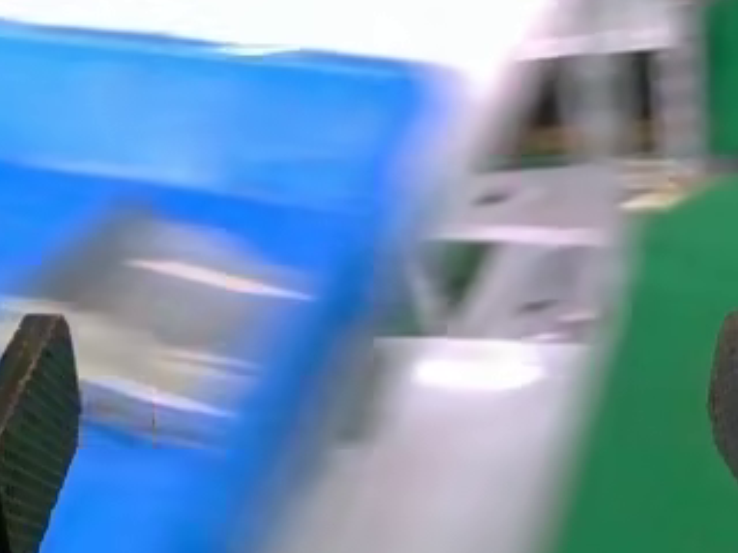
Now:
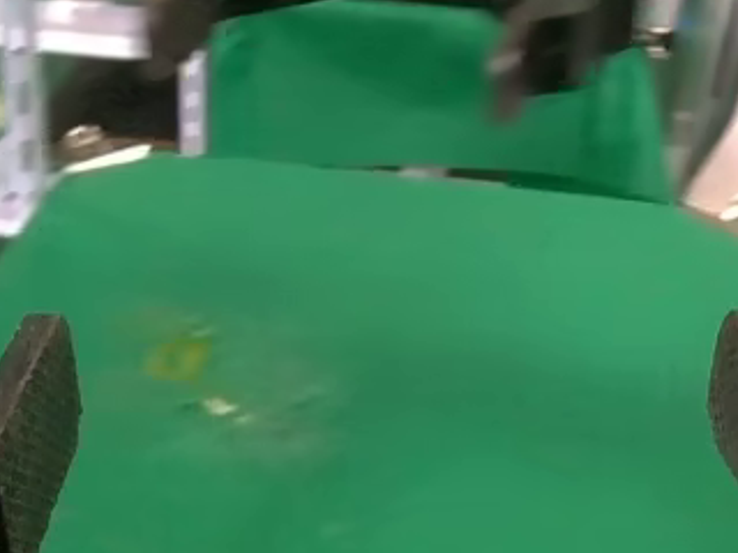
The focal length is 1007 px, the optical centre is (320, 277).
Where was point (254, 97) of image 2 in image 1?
out of view
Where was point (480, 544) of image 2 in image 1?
out of view
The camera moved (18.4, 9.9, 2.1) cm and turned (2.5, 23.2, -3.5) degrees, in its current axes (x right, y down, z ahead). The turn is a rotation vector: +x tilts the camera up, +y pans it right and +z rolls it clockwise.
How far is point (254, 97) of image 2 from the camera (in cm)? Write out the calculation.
Match in image 1: out of view, so can't triangulate
Depth ≈ 211.3 cm
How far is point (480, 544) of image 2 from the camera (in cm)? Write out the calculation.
Match in image 1: out of view, so can't triangulate
Depth ≈ 55.2 cm
